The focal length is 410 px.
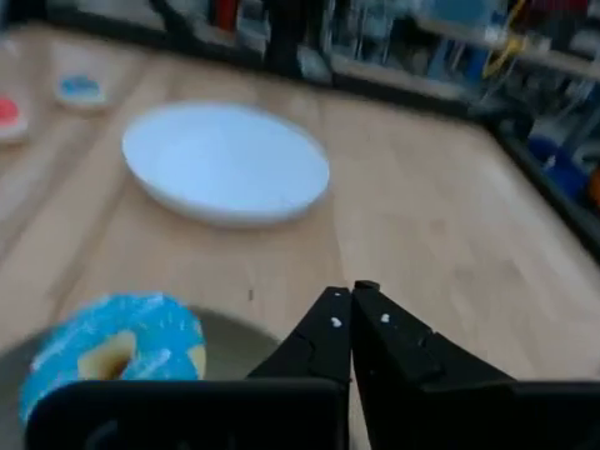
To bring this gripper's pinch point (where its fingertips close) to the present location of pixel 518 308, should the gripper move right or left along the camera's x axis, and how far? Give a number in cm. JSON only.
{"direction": "right", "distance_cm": 18.0}

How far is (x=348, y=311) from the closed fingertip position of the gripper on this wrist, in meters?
0.024

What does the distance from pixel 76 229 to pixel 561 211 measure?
1.740ft

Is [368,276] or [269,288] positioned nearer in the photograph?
[269,288]

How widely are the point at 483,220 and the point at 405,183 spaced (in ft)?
0.316

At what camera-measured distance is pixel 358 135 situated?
1.788 feet

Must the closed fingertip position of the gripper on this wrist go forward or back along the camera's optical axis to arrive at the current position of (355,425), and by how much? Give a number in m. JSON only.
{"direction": "forward", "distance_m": 0.127}

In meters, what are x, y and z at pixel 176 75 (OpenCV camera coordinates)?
(-0.162, -0.197, 0.541)

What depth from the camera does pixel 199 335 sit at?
205mm

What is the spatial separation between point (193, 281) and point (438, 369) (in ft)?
0.814

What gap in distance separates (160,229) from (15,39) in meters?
0.376

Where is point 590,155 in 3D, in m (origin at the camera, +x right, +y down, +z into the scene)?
(1.974, -0.471, 2.701)

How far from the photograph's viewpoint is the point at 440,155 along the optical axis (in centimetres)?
56.3

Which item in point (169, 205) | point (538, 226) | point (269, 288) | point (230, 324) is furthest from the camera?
point (538, 226)

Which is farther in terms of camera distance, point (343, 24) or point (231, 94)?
point (343, 24)

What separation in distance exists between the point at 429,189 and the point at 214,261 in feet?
0.938

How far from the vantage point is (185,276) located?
11.44 inches

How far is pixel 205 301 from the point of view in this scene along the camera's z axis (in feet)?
0.914

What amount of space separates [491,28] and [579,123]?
4.063 ft

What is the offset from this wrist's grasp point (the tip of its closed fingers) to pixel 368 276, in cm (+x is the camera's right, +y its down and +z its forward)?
(4.3, 2.4, 22.8)

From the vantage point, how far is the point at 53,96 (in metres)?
0.426

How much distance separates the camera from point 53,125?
1.273 feet

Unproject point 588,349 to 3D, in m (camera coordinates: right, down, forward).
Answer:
(0.244, 0.105, 0.335)

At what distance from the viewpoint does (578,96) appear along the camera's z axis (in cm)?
342.7

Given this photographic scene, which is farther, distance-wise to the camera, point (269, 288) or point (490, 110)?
point (490, 110)

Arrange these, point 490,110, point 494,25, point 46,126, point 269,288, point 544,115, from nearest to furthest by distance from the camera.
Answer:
1. point 269,288
2. point 46,126
3. point 490,110
4. point 494,25
5. point 544,115

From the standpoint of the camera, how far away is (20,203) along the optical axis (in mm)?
305
